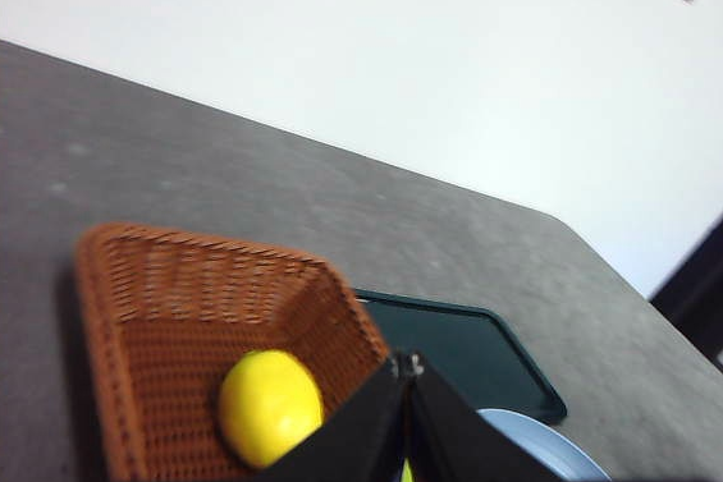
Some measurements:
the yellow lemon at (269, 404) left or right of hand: left
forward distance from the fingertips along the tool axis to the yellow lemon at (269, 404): 15.7 centimeters
